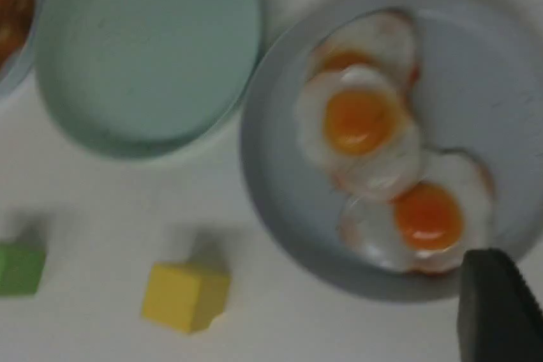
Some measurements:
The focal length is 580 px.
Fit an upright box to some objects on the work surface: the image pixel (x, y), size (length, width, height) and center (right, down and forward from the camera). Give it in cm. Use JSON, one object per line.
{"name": "yellow cube", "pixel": [185, 298], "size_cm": [3.7, 3.6, 3.7], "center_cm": [-4.7, 6.7, 35.7]}

